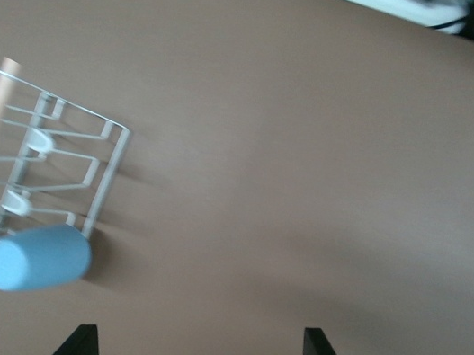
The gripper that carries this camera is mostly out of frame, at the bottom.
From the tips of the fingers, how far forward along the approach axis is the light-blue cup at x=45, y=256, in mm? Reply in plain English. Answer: In the gripper's forward direction, the gap from the tips to the light-blue cup at x=45, y=256 measures 209 millimeters.
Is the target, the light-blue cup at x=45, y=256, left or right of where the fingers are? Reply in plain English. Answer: Measured against the claw, the light-blue cup at x=45, y=256 lies left.
